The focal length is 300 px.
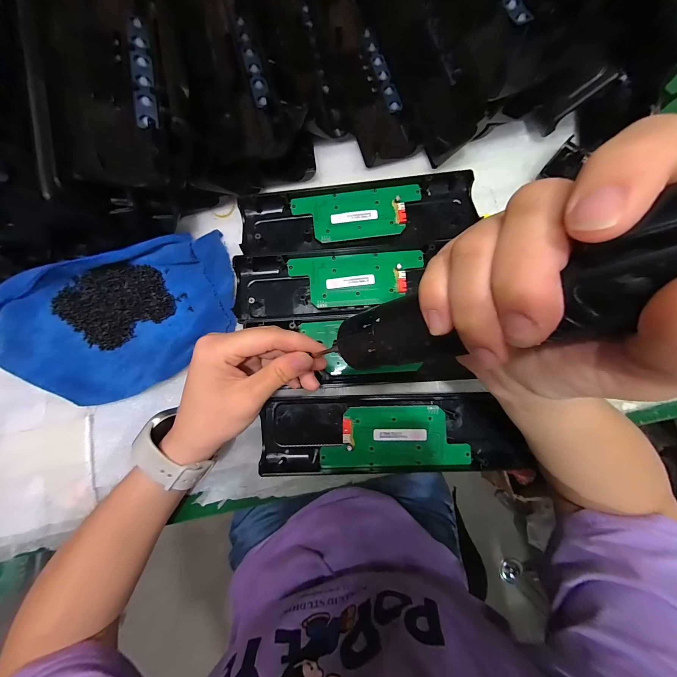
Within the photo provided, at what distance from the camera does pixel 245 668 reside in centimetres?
22.3

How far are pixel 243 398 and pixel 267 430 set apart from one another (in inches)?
3.47

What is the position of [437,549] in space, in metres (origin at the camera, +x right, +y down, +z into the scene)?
(0.121, 0.260, 0.369)

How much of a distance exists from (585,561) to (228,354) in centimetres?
29.5

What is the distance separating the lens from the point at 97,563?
0.224 metres

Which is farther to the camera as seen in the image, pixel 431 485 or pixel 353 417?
pixel 431 485

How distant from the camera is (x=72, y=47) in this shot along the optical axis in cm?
25.8

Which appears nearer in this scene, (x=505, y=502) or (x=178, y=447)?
(x=178, y=447)

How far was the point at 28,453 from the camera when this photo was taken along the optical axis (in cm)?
28.9

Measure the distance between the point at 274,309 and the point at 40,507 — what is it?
288 mm

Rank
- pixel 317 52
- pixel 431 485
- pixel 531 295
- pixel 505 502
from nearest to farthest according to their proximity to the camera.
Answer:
pixel 531 295, pixel 317 52, pixel 431 485, pixel 505 502

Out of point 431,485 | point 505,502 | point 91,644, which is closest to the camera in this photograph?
point 91,644

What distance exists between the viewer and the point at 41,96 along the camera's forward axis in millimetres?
230

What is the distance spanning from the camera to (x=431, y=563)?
0.357 meters

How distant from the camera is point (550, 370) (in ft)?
0.383

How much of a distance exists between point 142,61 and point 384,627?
0.536 metres

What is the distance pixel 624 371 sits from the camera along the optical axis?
0.095 metres

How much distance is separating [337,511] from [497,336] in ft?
1.169

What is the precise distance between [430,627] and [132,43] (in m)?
0.565

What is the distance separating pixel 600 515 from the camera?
23.3 cm

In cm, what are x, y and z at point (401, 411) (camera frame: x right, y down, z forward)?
(5.9, 6.9, 28.2)

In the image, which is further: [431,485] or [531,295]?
[431,485]

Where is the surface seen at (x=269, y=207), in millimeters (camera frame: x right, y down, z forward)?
(-75, -141, 325)
